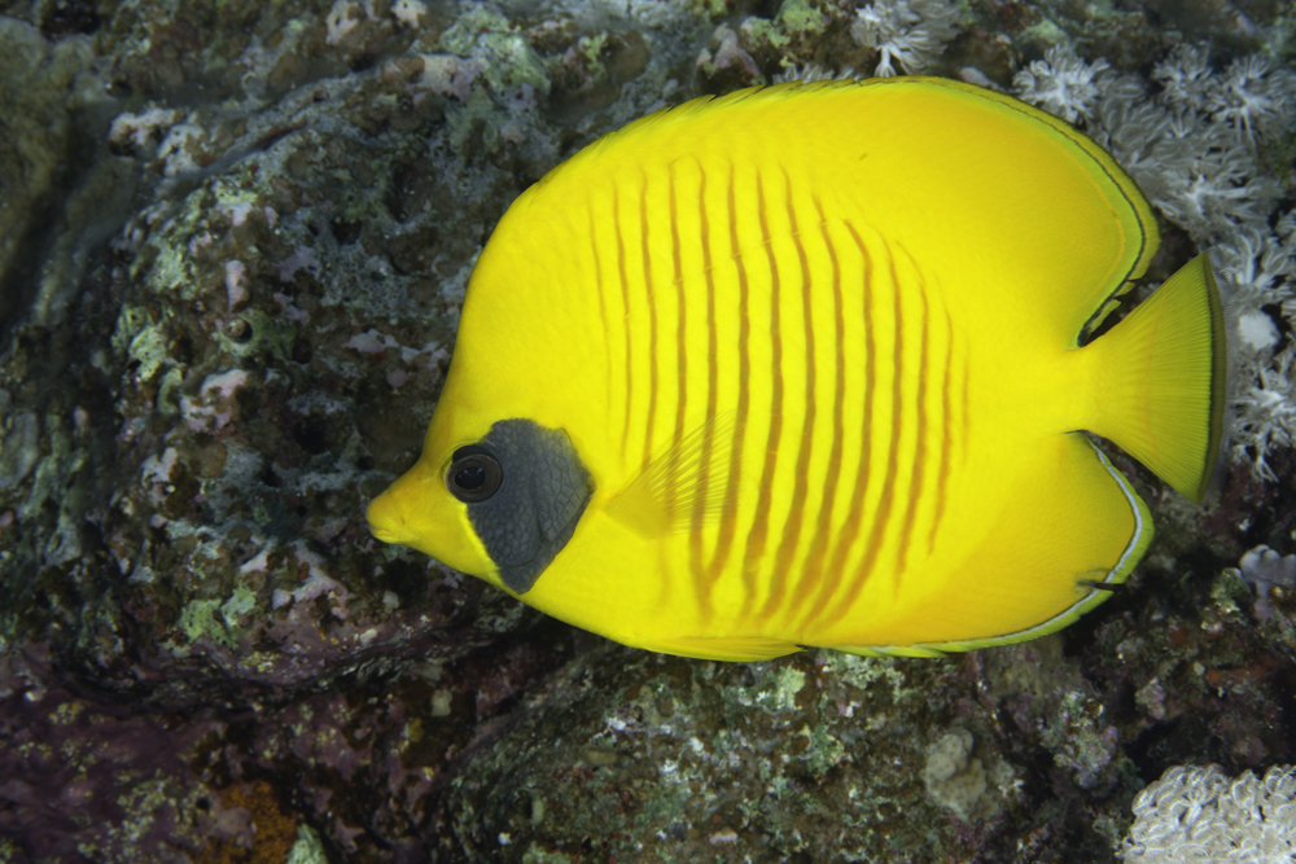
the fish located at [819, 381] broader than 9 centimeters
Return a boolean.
True

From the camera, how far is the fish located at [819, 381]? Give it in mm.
200 millimeters.

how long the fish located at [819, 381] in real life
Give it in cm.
20.0 centimeters.

